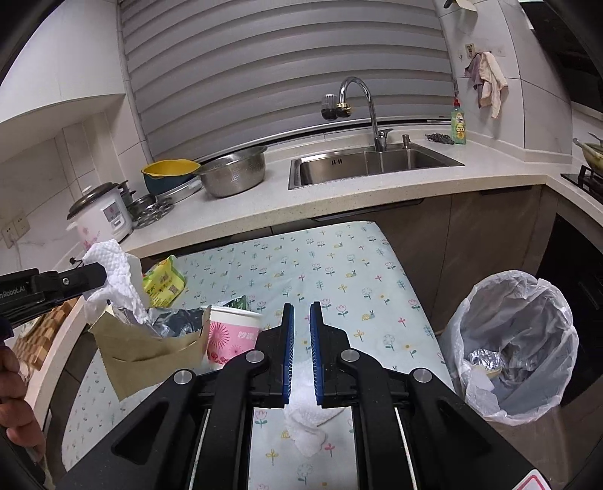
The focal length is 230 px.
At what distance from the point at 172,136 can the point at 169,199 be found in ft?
1.299

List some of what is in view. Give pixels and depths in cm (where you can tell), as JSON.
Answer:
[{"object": "pink paper cup", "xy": [231, 335], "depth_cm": 26.9}, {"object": "crumpled white tissue", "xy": [305, 426], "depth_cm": 20.8}, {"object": "sink", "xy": [369, 161], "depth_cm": 93.9}, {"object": "white liner", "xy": [516, 346]}]

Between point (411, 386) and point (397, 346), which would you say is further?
point (397, 346)

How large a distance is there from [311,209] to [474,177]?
0.470m

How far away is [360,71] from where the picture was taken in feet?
2.688

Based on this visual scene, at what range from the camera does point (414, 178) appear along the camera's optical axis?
54.2 cm

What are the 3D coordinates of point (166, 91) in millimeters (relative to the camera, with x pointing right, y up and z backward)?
(-682, 806, -804)

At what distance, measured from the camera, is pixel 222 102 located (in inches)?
34.86

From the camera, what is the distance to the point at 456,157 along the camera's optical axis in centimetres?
65.9

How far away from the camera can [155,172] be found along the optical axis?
895 millimetres

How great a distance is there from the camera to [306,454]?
178mm

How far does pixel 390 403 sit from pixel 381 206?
55.1 cm

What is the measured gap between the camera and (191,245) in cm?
60.4

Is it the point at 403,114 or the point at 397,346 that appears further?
the point at 403,114

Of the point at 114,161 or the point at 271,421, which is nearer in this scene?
the point at 271,421

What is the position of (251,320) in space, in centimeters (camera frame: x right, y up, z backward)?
(-6.5, -8.5, -28.4)

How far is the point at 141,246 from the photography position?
0.589m

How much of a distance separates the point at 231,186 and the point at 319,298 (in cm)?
51.0
